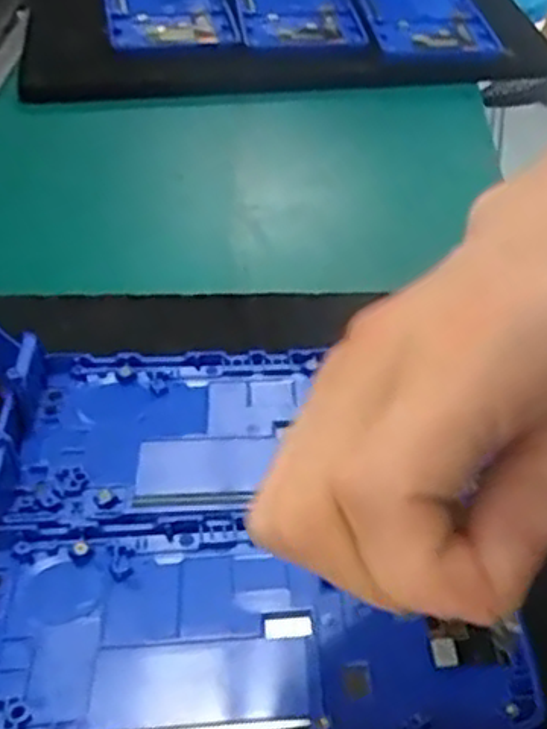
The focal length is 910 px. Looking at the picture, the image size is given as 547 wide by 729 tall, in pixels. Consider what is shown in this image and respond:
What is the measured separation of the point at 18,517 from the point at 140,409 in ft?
0.199

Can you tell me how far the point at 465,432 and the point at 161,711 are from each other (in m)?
0.132

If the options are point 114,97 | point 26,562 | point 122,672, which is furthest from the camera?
point 114,97

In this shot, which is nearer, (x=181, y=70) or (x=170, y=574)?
(x=170, y=574)

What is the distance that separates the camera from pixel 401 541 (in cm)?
17.2

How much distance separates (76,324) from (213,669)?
0.186m

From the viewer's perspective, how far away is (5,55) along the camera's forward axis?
646 millimetres

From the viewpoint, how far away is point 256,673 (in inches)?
10.25

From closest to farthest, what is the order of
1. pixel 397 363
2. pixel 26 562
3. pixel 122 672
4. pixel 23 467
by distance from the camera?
pixel 397 363, pixel 122 672, pixel 26 562, pixel 23 467

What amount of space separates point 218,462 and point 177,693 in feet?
0.277

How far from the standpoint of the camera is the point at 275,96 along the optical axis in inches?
22.65

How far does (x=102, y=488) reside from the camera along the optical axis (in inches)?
12.24

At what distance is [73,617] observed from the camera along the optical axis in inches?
10.84

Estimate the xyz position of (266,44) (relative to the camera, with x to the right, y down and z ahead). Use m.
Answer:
(-0.003, -0.208, 0.601)

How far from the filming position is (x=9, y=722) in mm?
251

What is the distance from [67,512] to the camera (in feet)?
0.993

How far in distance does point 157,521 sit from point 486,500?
5.56 inches

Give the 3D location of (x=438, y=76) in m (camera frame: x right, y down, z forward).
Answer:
(0.110, -0.190, 0.595)

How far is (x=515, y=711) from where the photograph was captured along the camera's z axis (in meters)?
0.240

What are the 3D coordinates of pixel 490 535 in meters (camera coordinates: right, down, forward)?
(0.044, 0.035, 0.182)

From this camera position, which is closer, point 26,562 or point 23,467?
point 26,562

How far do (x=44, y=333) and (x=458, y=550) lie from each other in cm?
26.3
